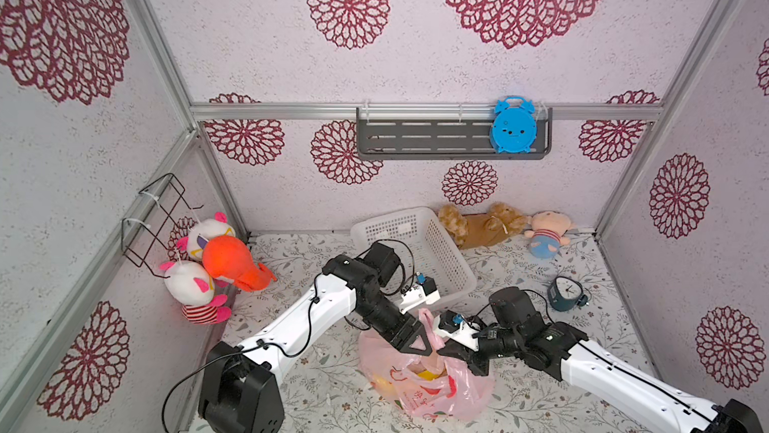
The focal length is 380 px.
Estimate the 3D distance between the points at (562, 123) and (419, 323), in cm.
68.5
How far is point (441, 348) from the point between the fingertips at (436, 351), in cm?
2.5
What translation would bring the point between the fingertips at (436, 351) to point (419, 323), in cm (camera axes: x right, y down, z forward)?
-3.8, -6.8, -7.5
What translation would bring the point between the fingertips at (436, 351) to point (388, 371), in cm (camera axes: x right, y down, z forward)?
-10.0, 4.5, 1.2
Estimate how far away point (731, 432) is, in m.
0.457
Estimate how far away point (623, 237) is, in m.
1.187
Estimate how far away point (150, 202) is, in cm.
78.3
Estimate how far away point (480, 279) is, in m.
1.118
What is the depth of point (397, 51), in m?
0.858
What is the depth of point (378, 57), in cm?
86.9
